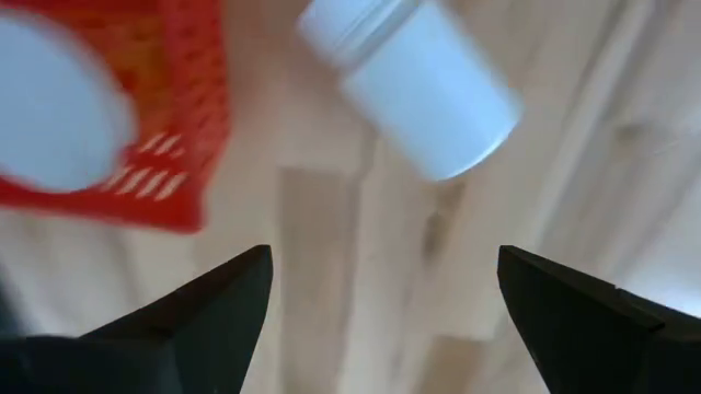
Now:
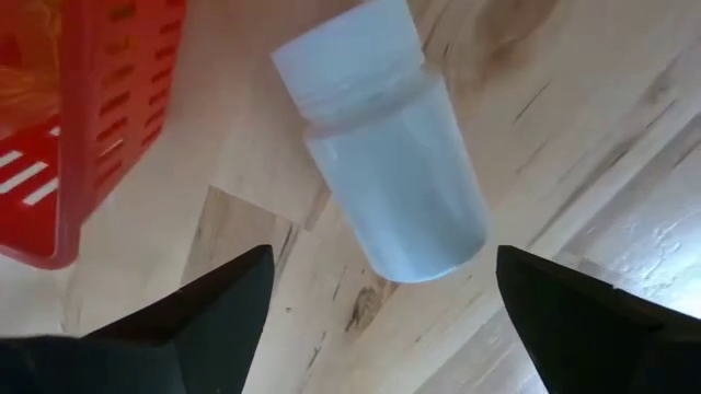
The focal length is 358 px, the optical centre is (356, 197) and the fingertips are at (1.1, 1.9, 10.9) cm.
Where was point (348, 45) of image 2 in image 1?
out of view
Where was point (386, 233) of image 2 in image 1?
[423, 136]
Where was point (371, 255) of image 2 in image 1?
[420, 163]
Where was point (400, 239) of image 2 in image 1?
[436, 136]
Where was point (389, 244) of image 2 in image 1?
[429, 146]
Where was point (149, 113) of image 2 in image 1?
[220, 113]
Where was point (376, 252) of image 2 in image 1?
[422, 157]
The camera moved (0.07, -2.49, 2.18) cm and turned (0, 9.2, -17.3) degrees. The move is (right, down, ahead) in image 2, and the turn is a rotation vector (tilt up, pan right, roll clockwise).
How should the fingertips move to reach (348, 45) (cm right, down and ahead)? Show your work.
In image 1: out of view, so can't triangulate
Depth by eye ≈ 7.8 cm
Right of the camera = (x - centre x) · depth / focal length = (348 - 356) · 7.8 / 358 = -0.2 cm
Down from the camera = (y - centre y) · depth / focal length = (45 - 197) · 7.8 / 358 = -3.3 cm
From the fingertips = (right, down, depth) - fingertips = (-0.2, -3.3, 7.8) - (1.1, 1.9, 10.9) = (-1.3, -5.2, -3.1) cm
Would closing now pinch that exact spot? no
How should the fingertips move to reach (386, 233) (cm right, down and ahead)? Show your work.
In image 1: (423, 136)
Lens distortion: small
Without the rotation = (423, 136) rotated by (0, -9.2, 17.3) degrees = (380, 151)
Disparity in y = 151 - 233 = -82 px
Pixels from centre = 151 - 197 = -46 px
Depth = (focal length · move down - pixels from centre · move ahead) / disparity = (358 · (-2.49) - (-46) · 2.18) / (-82) = (-891.42 - (-100.28)) / (-82) = -791.14 / (-82) = 9.6 cm
Right of the camera = (x - centre x) · depth / focal length = (386 - 356) · 9.6 / 358 = 0.8 cm
Down from the camera = (y - centre y) · depth / focal length = (233 - 197) · 9.6 / 358 = 1.0 cm
From the fingertips = (right, down, depth) - fingertips = (0.8, 1.0, 9.6) - (1.1, 1.9, 10.9) = (-0.3, -0.9, -1.3) cm
Would closing now pinch that exact spot? maybe
